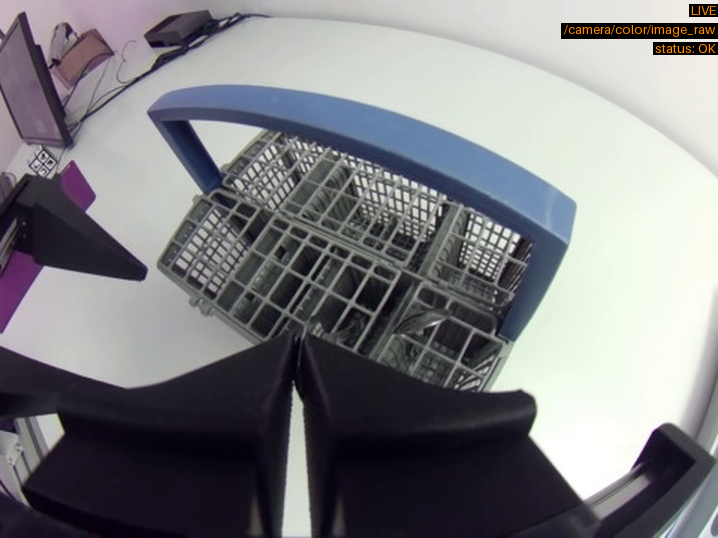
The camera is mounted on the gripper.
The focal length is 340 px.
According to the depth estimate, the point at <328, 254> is 0.19 metres from the camera.
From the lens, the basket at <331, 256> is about 0.19 metres away.
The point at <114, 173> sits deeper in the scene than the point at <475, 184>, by 0.38 metres.
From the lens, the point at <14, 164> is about 0.68 metres away.
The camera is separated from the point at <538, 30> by 0.37 metres.
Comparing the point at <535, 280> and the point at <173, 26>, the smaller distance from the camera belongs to the point at <535, 280>.
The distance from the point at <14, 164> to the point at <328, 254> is 1.32 metres.
